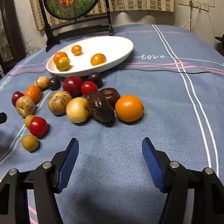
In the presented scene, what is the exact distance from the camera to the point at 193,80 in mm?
216

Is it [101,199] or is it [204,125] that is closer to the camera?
[101,199]

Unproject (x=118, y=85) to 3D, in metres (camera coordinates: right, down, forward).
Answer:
(0.012, -0.050, 0.237)

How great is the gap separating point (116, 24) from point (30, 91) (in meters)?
1.129

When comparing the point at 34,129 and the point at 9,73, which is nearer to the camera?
the point at 34,129

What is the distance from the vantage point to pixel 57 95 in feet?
0.666

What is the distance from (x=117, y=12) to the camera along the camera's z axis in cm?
90.0

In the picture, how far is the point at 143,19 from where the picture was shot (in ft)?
2.981

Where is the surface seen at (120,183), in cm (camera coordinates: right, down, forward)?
(1.0, 7.8, 12.0)

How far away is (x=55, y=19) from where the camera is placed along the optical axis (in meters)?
0.943

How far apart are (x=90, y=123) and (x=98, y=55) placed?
6.45 inches

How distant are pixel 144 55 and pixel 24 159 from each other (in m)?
0.357

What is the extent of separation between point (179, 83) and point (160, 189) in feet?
0.695

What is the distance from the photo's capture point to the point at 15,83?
1.125 feet

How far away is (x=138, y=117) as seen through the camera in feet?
0.541

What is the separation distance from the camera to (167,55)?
0.295 metres

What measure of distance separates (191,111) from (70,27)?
1.393 m

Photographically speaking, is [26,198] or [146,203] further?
[146,203]

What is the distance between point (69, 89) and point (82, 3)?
1.696ft

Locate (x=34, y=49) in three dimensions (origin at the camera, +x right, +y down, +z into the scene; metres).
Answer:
(-1.036, -0.818, 1.280)

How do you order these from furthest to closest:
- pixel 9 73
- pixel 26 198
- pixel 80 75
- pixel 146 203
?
pixel 9 73 → pixel 80 75 → pixel 146 203 → pixel 26 198

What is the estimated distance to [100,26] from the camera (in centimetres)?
50.6

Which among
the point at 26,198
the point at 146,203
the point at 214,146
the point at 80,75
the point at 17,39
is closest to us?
the point at 26,198
